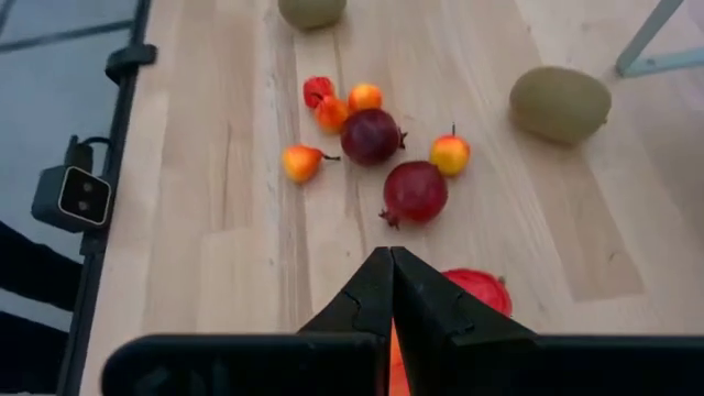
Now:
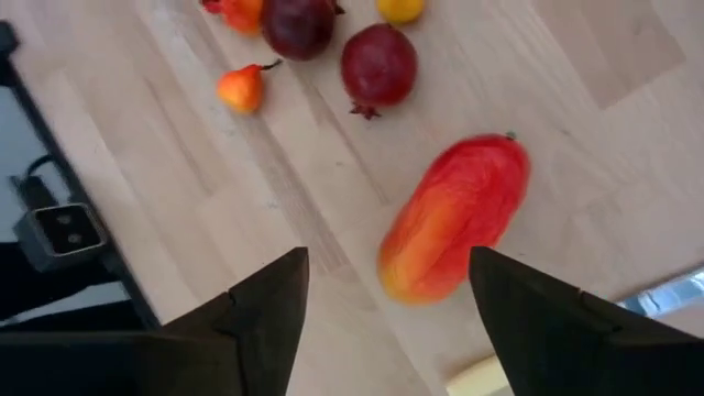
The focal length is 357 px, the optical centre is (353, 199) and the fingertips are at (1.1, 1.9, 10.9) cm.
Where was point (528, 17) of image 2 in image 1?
[535, 213]
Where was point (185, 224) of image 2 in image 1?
[183, 244]
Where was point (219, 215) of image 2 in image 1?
[219, 250]
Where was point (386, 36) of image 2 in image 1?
[431, 173]
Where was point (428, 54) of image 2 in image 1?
[453, 203]
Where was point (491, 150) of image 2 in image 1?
[486, 283]
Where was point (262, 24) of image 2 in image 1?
[341, 128]
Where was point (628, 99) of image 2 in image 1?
[598, 303]
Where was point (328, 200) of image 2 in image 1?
[322, 279]
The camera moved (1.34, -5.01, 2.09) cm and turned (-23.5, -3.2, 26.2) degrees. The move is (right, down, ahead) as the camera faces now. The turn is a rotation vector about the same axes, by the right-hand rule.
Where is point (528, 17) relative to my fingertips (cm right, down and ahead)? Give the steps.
Match in image 1: (535, 213)
Lens distortion: small
Without the rotation = (535, 213) rotated by (23.5, 3.2, -26.2) degrees = (534, -41)
Parallax in y = -41 - 17 = -58 px
Pixels from centre = -41 - 199 = -240 px
Depth = (focal length * move down - pixels from centre * move ahead) / parallax = (357 * (-5.01) - (-240) * 2.09) / (-58) = (-1788.57 - (-501.6)) / (-58) = -1286.97 / (-58) = 22.2 cm
Right of the camera ≈ 11.0 cm
Down from the camera ≈ -11.5 cm
From the fingertips = (right, down, depth) - fingertips = (11.0, -11.5, 22.2) - (1.1, 1.9, 10.9) = (9.9, -13.4, 11.3) cm
Would closing now pinch that exact spot? no
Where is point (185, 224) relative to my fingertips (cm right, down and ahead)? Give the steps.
Match in image 1: (183, 244)
Lens distortion: small
Without the rotation = (183, 244) rotated by (23.5, 3.2, -26.2) degrees = (211, 166)
Parallax in y = 166 - 224 = -58 px
Pixels from centre = 166 - 199 = -33 px
Depth = (focal length * move down - pixels from centre * move ahead) / parallax = (357 * (-5.01) - (-33) * 2.09) / (-58) = (-1788.57 - (-68.97)) / (-58) = -1719.6 / (-58) = 29.6 cm
Right of the camera = (x - centre x) * depth / focal length = (185 - 353) * 29.6 / 357 = -13.9 cm
Down from the camera = (y - centre y) * depth / focal length = (224 - 199) * 29.6 / 357 = 2.1 cm
From the fingertips = (right, down, depth) - fingertips = (-13.9, 2.1, 29.6) - (1.1, 1.9, 10.9) = (-15.0, 0.2, 18.7) cm
Would closing now pinch that exact spot? no
